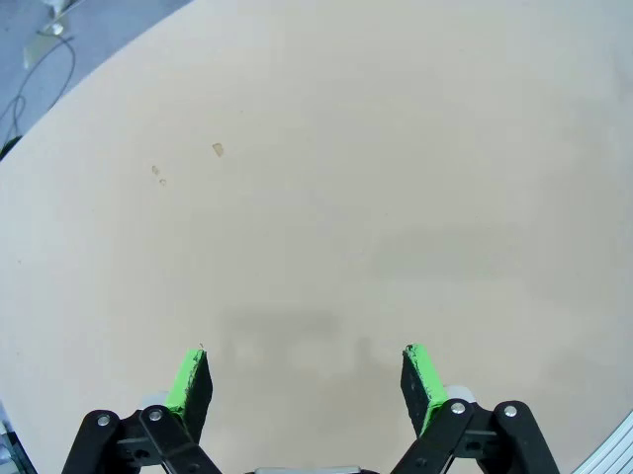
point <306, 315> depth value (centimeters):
25.5
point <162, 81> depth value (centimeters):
28.6
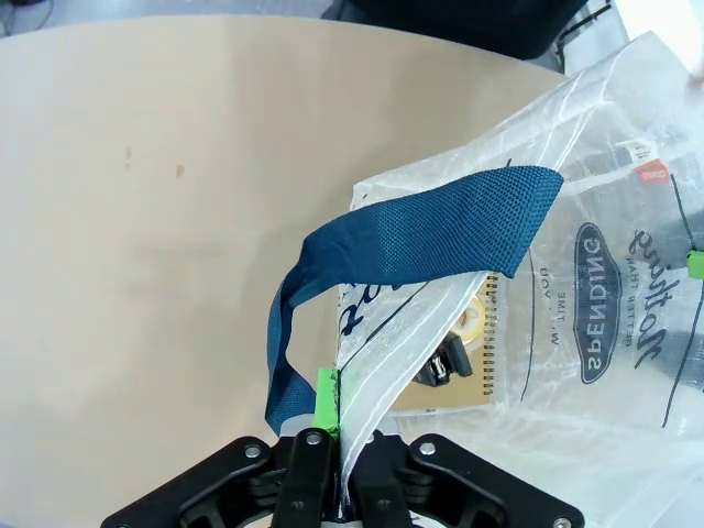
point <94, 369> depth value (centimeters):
33.0
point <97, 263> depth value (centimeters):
33.1
